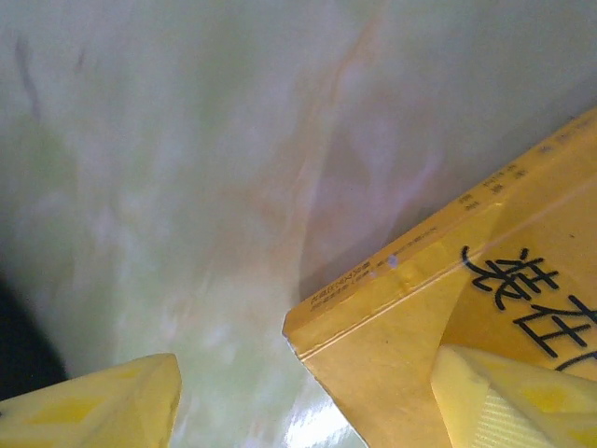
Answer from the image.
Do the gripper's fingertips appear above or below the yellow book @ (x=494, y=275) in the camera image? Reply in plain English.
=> The gripper's fingertips appear below the yellow book @ (x=494, y=275) in the camera image.
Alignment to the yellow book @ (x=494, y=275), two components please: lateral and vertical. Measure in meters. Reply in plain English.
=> In the wrist camera view, aligning the jaws with the yellow book @ (x=494, y=275) takes a move of 0.04 m right and 0.03 m up.
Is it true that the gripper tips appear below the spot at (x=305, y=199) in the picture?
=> Yes.
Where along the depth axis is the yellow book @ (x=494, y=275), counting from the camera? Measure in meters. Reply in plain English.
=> The depth of the yellow book @ (x=494, y=275) is 0.08 m.
